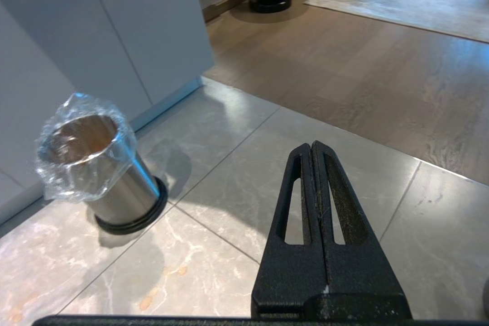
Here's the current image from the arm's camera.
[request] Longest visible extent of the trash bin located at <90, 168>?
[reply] 384 mm
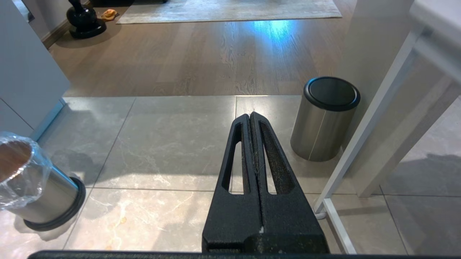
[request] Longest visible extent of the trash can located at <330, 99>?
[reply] 358 mm
